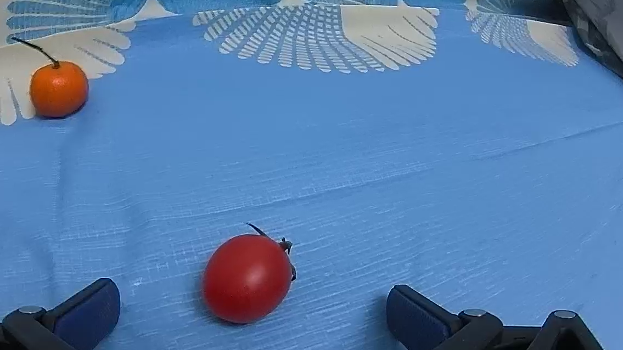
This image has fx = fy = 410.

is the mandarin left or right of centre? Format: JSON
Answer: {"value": "left"}
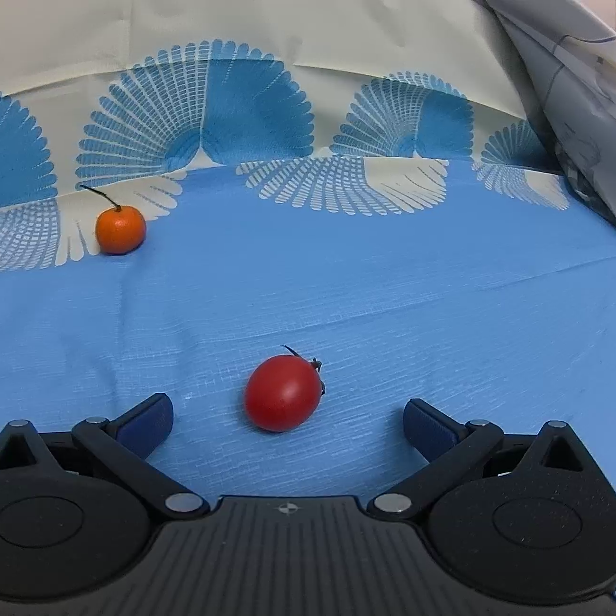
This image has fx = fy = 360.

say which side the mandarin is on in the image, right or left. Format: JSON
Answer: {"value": "left"}
